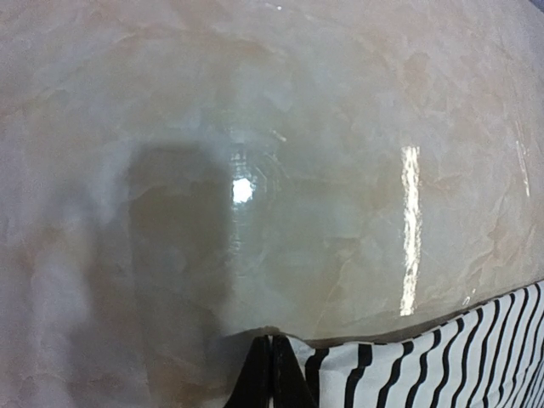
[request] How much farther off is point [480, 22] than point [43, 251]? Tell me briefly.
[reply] Point [480, 22] is 4.6 centimeters farther back.
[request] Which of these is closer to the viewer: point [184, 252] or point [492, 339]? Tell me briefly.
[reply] Point [184, 252] is nearer.
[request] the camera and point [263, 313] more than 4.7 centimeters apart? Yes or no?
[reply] Yes.
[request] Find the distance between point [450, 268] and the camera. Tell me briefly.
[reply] Somewhere near 11.5 centimeters.
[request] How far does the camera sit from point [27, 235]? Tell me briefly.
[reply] Somewhere near 7.9 centimeters.
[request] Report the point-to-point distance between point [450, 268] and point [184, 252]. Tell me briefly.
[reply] It's about 11.7 centimeters.
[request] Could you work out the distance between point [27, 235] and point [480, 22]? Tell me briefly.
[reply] approx 26.0 centimeters
